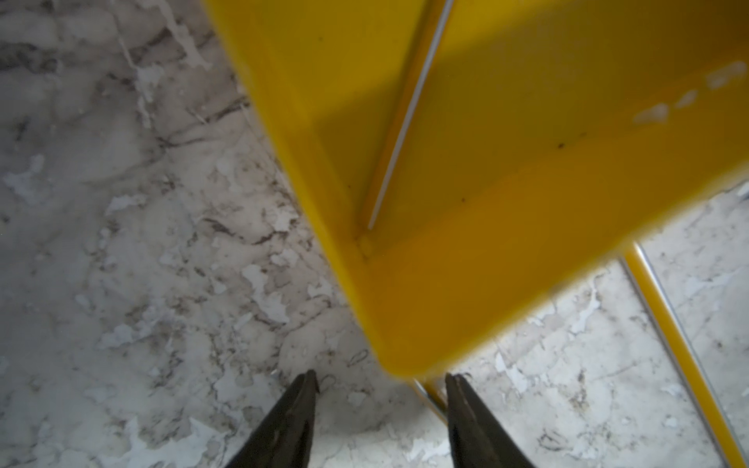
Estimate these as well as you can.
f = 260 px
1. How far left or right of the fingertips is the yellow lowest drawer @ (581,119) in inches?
2.9 inches right.
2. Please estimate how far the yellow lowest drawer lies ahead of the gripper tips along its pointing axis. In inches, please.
Around 1.6 inches.
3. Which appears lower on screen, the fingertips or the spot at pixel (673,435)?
The spot at pixel (673,435).
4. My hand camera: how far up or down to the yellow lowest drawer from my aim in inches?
3.2 inches up.
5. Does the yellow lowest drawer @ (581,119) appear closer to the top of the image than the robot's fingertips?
Yes.
